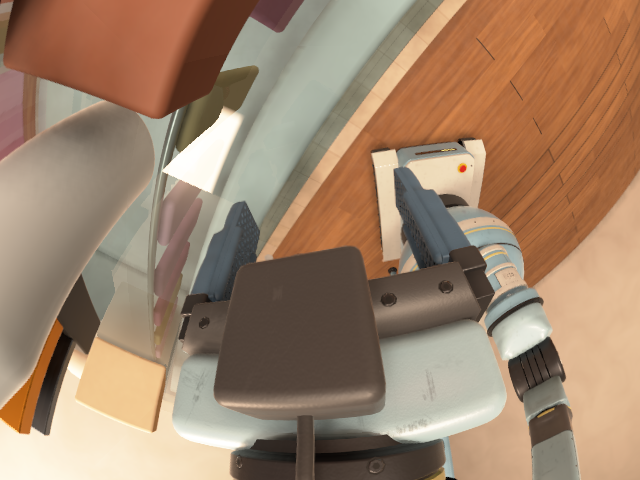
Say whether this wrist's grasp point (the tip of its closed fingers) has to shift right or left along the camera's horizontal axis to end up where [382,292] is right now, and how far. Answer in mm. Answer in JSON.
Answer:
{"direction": "right", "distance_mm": 17}

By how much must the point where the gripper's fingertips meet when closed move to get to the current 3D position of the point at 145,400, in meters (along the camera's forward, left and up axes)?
(0.178, 0.352, -0.348)

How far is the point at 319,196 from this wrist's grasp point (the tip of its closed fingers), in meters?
1.084

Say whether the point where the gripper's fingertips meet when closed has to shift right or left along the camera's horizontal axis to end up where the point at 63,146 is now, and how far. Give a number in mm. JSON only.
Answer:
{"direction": "left", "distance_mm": 109}

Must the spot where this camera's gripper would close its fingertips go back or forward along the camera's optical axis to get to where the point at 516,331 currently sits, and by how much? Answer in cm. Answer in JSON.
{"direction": "forward", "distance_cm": 28.0}

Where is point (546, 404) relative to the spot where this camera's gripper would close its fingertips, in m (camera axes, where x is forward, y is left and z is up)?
(0.105, -0.451, -0.353)

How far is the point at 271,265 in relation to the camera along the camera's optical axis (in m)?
0.057

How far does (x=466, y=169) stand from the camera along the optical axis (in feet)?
2.918

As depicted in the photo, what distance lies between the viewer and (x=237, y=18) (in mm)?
63

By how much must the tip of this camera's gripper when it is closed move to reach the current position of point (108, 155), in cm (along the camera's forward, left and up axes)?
(-7.4, 10.1, 1.5)

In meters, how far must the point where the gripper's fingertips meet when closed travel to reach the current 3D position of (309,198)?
1.060

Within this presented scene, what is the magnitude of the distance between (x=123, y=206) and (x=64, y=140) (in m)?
0.051

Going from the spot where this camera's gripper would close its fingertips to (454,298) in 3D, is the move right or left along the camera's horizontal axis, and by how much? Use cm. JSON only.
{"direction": "right", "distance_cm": 3.7}

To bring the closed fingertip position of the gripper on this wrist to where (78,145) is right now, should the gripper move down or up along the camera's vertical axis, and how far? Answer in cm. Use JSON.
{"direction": "up", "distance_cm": 1.7}

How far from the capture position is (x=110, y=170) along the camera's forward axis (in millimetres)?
84

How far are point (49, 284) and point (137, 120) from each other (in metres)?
0.099

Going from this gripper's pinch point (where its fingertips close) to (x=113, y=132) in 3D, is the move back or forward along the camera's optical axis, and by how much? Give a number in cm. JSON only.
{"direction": "back", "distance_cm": 7.1}

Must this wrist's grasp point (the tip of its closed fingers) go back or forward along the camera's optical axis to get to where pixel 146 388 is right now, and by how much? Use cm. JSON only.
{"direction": "forward", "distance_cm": 19.7}

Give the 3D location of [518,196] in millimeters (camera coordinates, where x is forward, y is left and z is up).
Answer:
(1210, -1271, 279)

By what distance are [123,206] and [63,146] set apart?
0.166 feet
